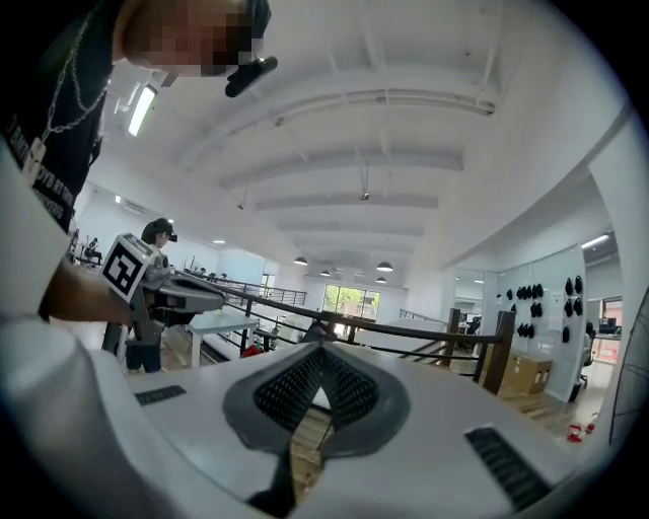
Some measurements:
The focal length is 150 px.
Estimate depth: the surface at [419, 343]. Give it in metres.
Its depth is about 2.32 m.

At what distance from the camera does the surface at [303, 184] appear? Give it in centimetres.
Approximately 351 cm.

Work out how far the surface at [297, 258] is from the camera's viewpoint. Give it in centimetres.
It's 554 cm away.

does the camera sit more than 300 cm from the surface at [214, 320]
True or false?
False

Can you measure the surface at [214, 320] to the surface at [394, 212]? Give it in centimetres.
Just about 450 cm.

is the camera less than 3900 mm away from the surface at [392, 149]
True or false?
True

